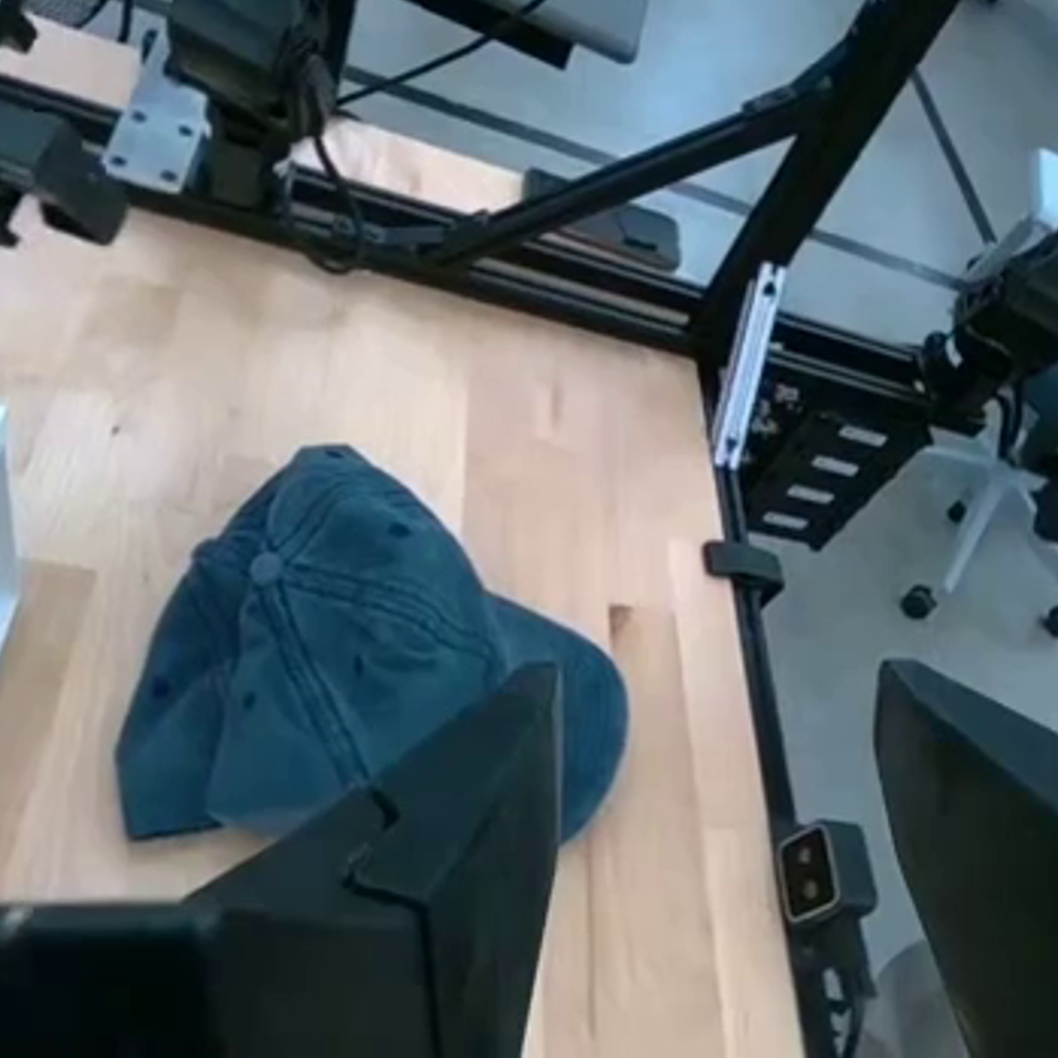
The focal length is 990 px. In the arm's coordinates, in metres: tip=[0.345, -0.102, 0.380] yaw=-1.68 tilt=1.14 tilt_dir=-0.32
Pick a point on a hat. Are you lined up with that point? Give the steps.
Hat: at (334, 635)
Spot straight below the gripper: below the picture
Gap right in the picture ≈ -0.021 m
Gap up in the picture ≈ 0.206 m
Picture right, in the arm's axes = (cos(yaw), sin(yaw)) = (cos(-1.68), sin(-1.68)) = (-0.109, -0.994)
Picture up, in the arm's axes = (-sin(yaw), cos(yaw)) = (0.994, -0.109)
Move = gap right × picture right + gap up × picture up = -0.021 × (-0.109, -0.994) + 0.206 × (0.994, -0.109) = (0.207, -0.002) m
Target = tip + move = (0.345, -0.102) + (0.207, -0.002) = (0.552, -0.104) m
Length of the move = √(0.207² + (-0.002)²) = 0.207 m
Lined up (within 0.02 m)? 0.207 ≥ 0.02, so no
